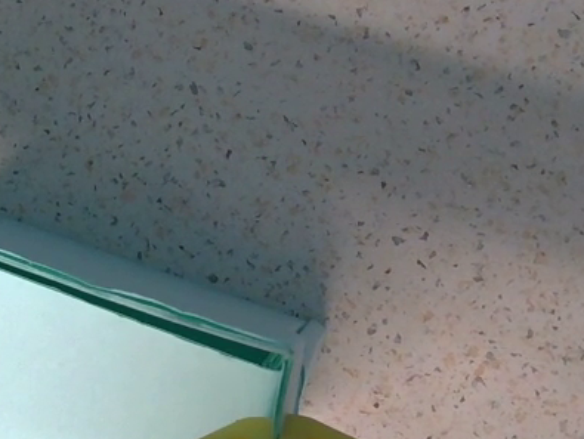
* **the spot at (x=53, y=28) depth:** 23.4 cm
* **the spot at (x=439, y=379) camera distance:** 21.1 cm
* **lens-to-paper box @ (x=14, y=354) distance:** 11.4 cm
